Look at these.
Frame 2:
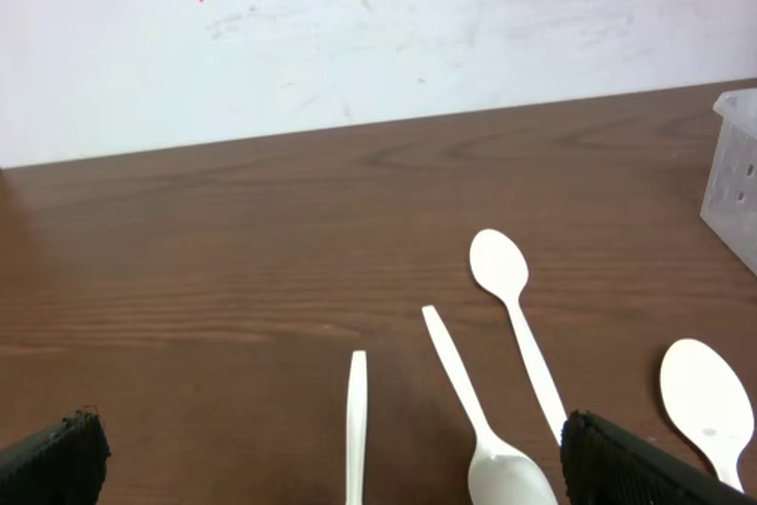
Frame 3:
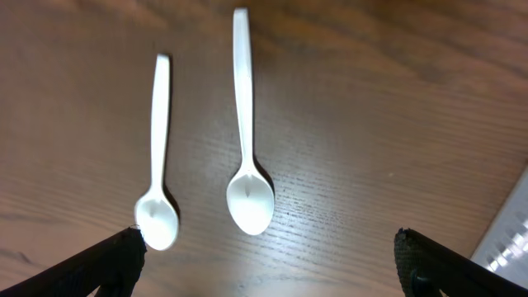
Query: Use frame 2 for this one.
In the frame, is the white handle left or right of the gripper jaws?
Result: right
